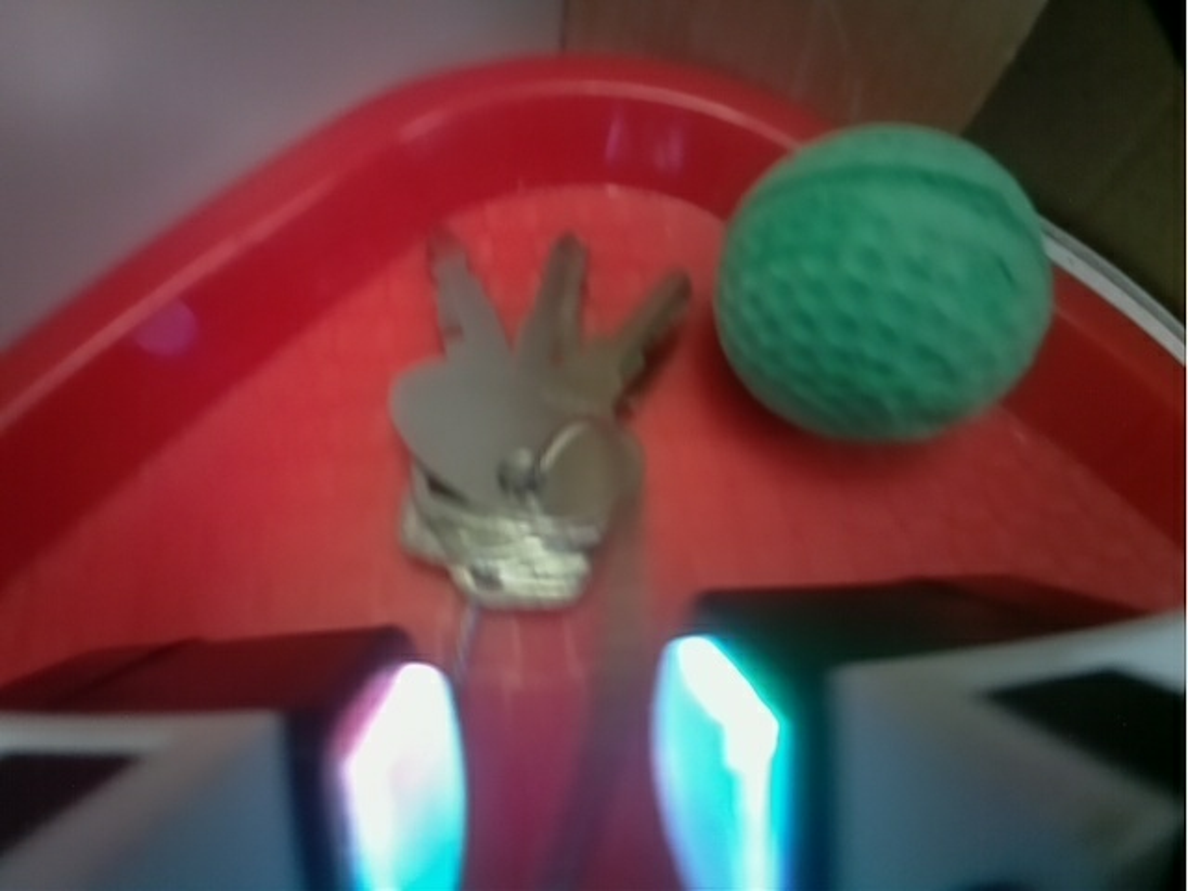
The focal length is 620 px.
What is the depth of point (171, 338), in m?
0.08
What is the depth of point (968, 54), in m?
0.08
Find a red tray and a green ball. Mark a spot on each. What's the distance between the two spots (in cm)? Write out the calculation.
Red tray: pixel (205, 463), depth ~ 8.5 cm
Green ball: pixel (884, 301), depth ~ 6.3 cm
Gap in the image plane ~ 8.7 cm
Depth gap = 8.5 - 6.3 = 2.2 cm
Total distance = sqrt(gap in the image plane**2 + depth gap**2) = sqrt(8.7**2 + 2.2**2) = 9.0 cm
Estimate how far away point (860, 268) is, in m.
0.06
